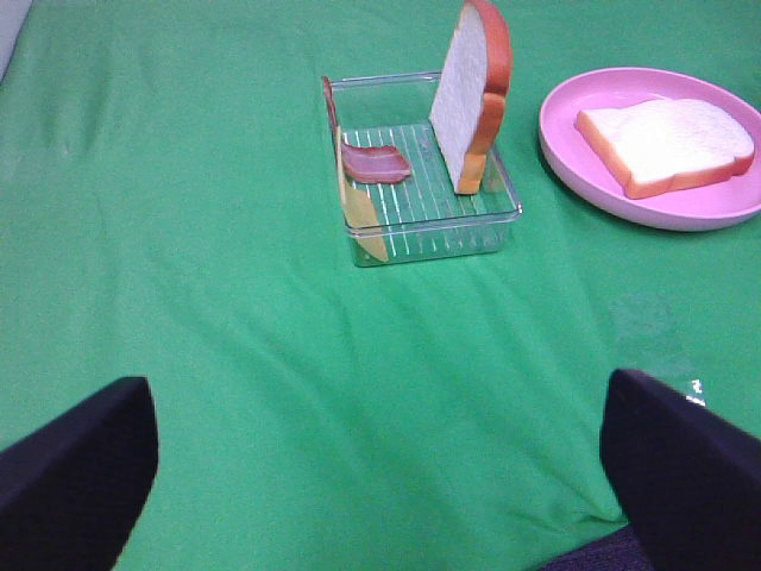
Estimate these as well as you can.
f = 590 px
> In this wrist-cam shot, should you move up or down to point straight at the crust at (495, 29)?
Up
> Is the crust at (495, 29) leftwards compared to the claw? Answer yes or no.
No
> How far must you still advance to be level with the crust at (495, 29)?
362 mm
